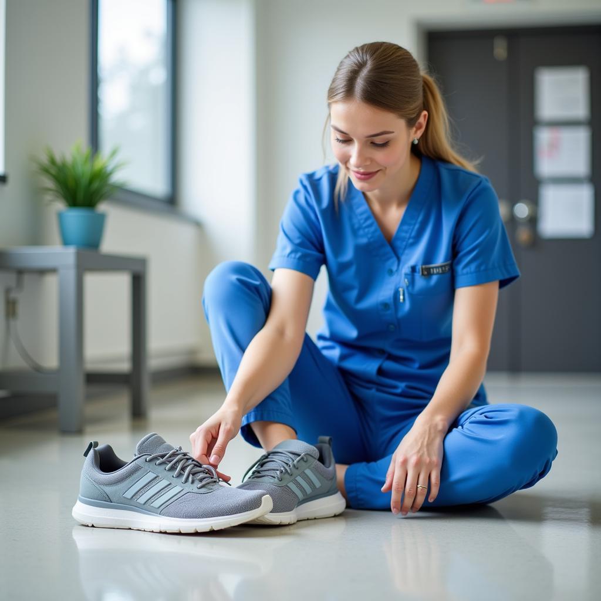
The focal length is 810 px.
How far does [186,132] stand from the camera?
4.60m

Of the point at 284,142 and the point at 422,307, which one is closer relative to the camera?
the point at 422,307

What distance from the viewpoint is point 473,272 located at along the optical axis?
1.43 m

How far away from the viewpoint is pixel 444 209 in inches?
58.5

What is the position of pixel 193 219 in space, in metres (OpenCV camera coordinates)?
(-0.58, -0.44, 4.45)

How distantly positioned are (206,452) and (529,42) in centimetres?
396

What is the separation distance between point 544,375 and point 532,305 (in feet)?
1.28

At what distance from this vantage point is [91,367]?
10.6ft

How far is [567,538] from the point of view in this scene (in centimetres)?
121

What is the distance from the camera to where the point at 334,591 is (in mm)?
949

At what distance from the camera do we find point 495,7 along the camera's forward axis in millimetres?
4359

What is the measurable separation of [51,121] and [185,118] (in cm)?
178

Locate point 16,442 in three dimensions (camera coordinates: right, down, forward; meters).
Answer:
(-0.76, 0.38, 2.17)

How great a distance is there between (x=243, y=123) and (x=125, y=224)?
1.26 metres

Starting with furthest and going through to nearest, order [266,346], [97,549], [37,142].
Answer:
[37,142] > [266,346] > [97,549]

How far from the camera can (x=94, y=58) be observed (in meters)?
3.44

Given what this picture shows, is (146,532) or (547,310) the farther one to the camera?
(547,310)

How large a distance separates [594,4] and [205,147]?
222 centimetres

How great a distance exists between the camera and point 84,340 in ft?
10.3

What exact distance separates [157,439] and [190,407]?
1.75 meters

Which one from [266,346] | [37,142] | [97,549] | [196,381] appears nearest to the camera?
[97,549]

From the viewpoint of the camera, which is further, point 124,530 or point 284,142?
point 284,142

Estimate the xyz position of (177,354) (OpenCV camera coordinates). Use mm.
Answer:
(-646, 285, 4270)
